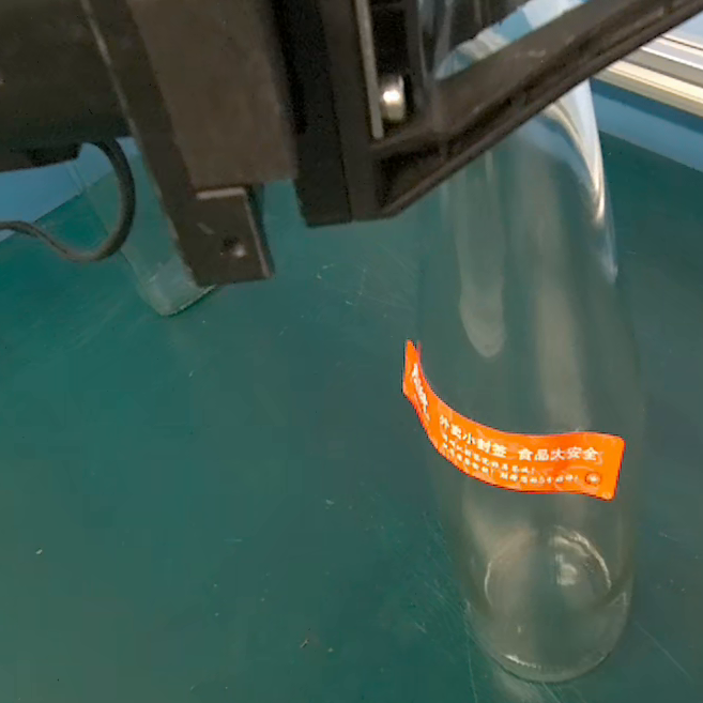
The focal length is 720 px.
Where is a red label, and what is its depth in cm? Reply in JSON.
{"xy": [569, 461], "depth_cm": 23.0}
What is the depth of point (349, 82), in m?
0.116
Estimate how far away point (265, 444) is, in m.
0.431
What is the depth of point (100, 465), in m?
0.436
